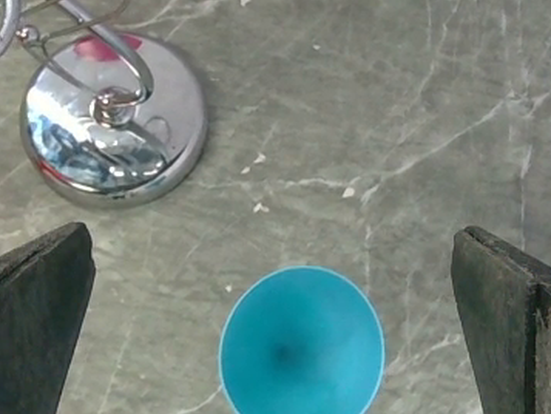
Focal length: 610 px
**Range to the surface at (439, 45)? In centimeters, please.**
53.6

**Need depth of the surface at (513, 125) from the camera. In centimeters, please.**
52.4

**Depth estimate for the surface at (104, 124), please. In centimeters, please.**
46.7

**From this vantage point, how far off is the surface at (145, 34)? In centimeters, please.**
50.5

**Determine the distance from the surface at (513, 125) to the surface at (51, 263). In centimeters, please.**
47.8

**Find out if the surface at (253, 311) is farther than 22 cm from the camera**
Yes

